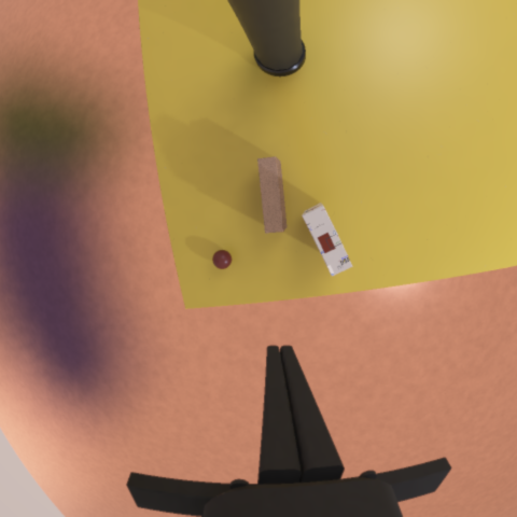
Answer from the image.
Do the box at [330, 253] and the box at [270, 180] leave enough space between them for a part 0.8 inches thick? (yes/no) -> yes
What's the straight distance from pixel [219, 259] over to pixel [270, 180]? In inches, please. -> approx. 6.3 inches
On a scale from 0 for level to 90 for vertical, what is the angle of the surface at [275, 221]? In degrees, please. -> approx. 0°
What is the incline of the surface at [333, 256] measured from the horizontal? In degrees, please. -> approx. 0°
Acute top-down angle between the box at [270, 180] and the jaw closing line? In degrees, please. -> approx. 83°
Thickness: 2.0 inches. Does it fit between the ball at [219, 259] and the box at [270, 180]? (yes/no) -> yes
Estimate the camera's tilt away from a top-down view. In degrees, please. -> approx. 16°
